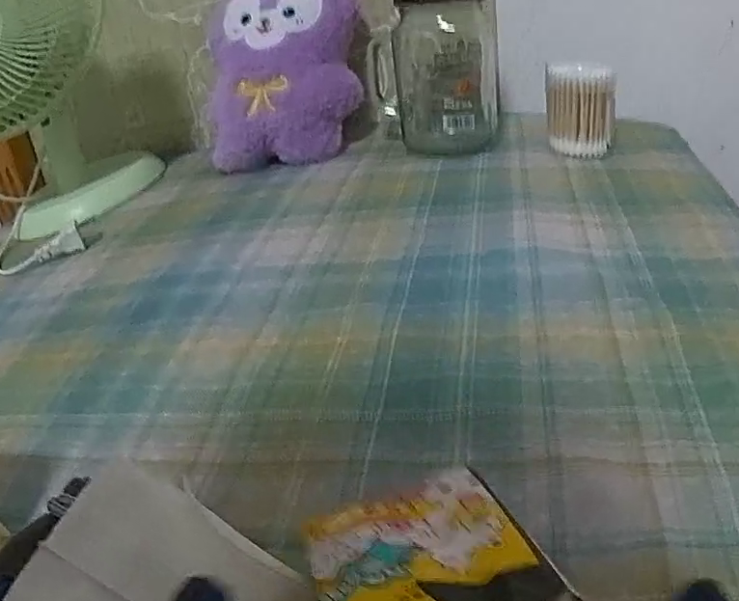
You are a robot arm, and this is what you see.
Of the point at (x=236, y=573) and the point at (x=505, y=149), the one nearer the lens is the point at (x=236, y=573).
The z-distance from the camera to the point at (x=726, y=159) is 520 millimeters.
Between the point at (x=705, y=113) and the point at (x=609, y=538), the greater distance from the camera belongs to the point at (x=705, y=113).
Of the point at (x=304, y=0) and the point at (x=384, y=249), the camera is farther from the point at (x=304, y=0).
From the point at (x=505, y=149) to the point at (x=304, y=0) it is 217 millimeters.
